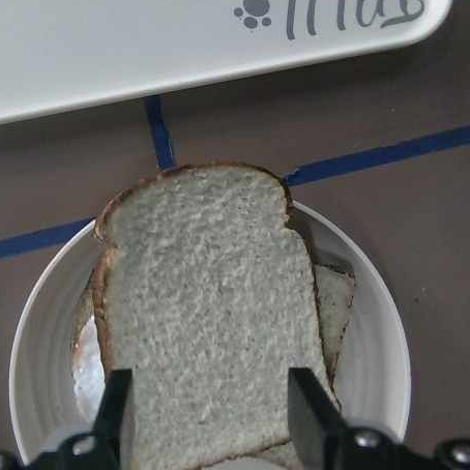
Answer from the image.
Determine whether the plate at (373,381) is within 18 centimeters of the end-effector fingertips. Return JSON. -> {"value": true}
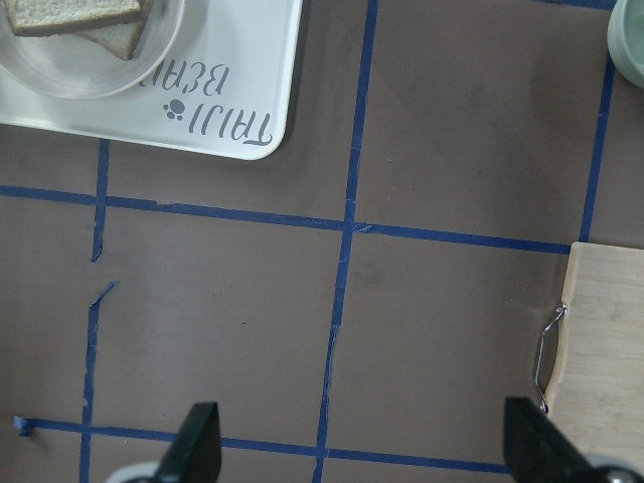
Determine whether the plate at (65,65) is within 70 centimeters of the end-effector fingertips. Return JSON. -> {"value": true}
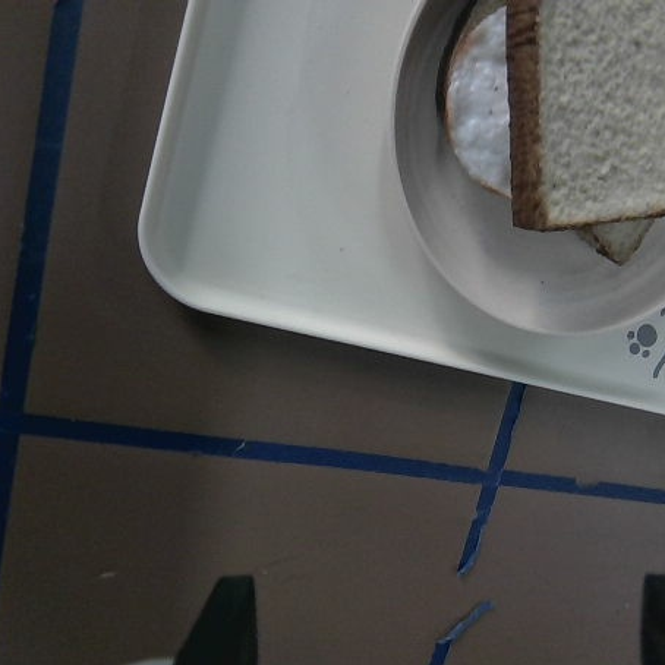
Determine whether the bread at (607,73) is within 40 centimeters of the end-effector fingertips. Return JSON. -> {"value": true}
